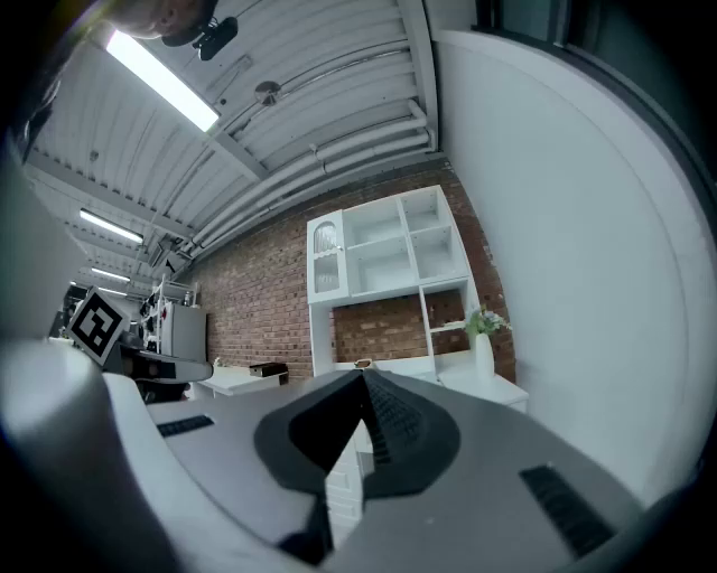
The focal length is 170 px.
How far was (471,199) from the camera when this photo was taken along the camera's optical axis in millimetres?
1168

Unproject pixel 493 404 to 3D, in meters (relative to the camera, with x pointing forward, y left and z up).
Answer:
(0.055, -0.057, -0.051)

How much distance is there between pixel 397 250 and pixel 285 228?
1.336 meters

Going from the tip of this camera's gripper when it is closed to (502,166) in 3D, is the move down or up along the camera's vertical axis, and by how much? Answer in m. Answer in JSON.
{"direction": "up", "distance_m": 0.714}

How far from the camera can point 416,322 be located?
114.4cm

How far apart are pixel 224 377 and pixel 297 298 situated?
93.3cm

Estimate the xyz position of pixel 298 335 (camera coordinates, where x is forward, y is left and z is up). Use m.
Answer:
(1.416, 0.571, -0.411)

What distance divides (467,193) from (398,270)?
0.921 metres

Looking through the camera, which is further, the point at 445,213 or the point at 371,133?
the point at 371,133

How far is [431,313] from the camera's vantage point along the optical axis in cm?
112.3

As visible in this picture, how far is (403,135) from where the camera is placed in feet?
3.886

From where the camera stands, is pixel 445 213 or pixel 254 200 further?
pixel 254 200

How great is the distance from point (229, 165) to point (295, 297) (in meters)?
1.766

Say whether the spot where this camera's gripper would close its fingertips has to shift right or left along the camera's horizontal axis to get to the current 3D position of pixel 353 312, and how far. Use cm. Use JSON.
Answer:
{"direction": "left", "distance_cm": 6.8}

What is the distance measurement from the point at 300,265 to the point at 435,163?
64.92 inches

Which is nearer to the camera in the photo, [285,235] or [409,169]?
[409,169]

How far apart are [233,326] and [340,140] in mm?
2420

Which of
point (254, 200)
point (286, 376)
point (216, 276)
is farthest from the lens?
point (216, 276)

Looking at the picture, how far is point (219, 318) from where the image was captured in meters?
1.883

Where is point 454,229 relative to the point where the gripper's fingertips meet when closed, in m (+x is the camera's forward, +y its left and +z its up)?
(0.790, -0.541, 0.399)

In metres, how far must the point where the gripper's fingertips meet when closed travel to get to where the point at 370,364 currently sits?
0.974

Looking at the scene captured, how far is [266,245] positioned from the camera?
181.3 cm

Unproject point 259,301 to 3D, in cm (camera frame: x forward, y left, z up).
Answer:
(166.1, 112.0, -13.9)

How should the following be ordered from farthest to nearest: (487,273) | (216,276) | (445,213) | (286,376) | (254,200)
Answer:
(216,276)
(254,200)
(286,376)
(487,273)
(445,213)

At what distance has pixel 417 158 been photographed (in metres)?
1.395

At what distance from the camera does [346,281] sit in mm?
1015

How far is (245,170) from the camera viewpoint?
135.5 cm
